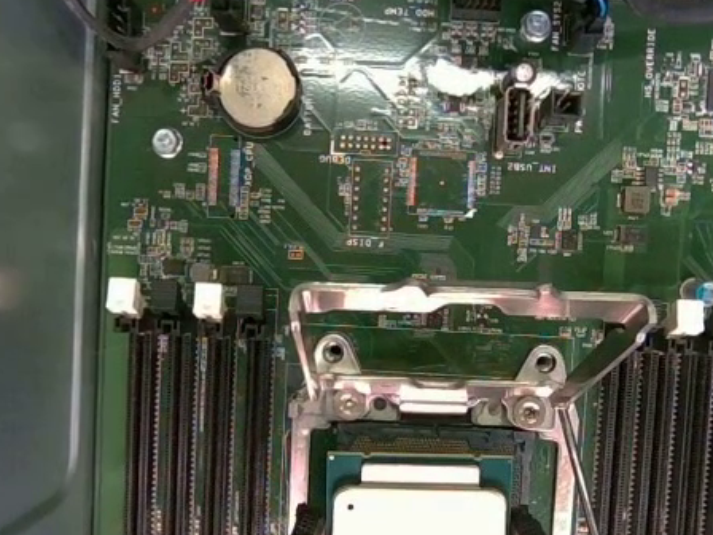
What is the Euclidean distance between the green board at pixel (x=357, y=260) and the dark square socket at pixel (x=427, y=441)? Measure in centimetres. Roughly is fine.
I get 5 cm.
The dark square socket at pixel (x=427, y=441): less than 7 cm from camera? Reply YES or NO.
NO.
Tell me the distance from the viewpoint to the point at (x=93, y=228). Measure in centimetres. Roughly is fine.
Maybe 17 cm.
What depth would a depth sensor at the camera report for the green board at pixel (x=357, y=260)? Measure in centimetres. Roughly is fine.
Maybe 17 cm.
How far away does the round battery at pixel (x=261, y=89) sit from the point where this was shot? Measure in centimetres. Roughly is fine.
Approximately 17 cm.
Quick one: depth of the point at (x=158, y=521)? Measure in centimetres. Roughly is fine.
It's 17 cm away.
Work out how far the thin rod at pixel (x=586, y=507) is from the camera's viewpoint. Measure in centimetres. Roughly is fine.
Roughly 16 cm from the viewpoint.
